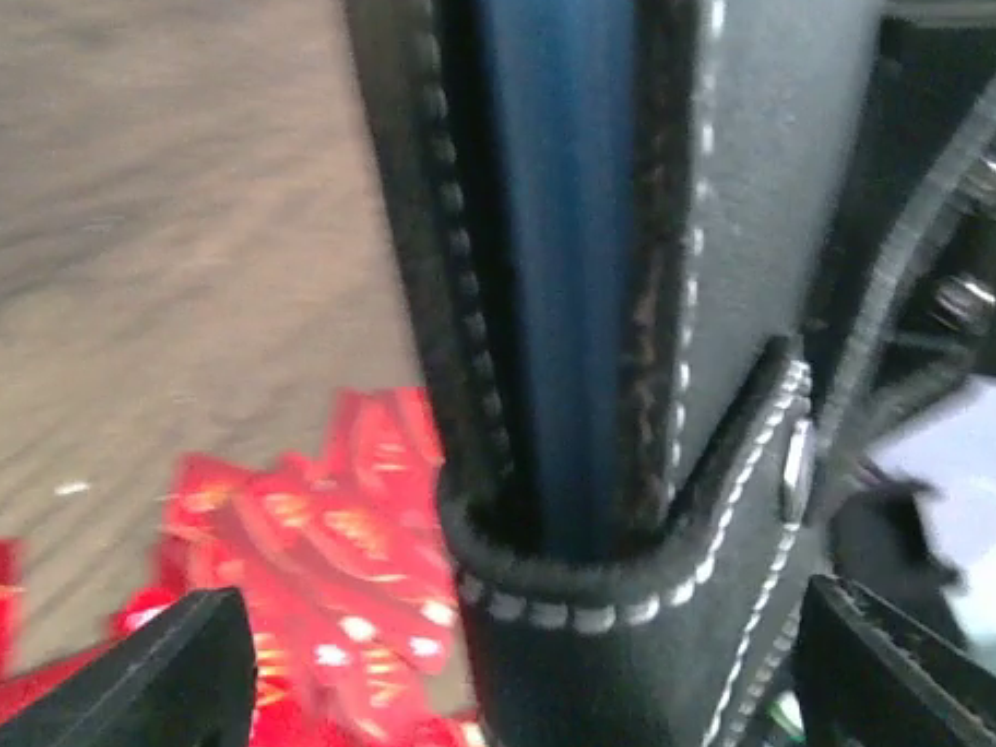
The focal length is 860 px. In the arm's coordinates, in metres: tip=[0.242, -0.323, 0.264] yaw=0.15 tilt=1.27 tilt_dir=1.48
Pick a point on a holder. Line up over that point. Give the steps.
Holder: pixel (686, 232)
Where the gripper would land: (525, 636)
Gap right in the picture ~ -0.030 m (as if seen from straight overhead; perspective puts the point's pixel right of the landing spot)
Gap up in the picture ~ -0.004 m
Picture right, in the arm's axes = (cos(yaw), sin(yaw)) = (cos(0.15), sin(0.15)) = (0.989, 0.149)
Picture up, in the arm's axes = (-sin(yaw), cos(yaw)) = (-0.149, 0.989)
Move = gap right * picture right + gap up * picture up = -0.030 * (0.989, 0.149) + (-0.004) * (-0.149, 0.989) = (-0.029, -0.008) m
Goal = tip + move = (0.242, -0.323) + (-0.029, -0.008) = (0.213, -0.331) m
Length of the move = sqrt((-0.029)**2 + (-0.008)**2) = 0.030 m
Already lined up (within 0.02 m)? 0.030 >= 0.02, so no
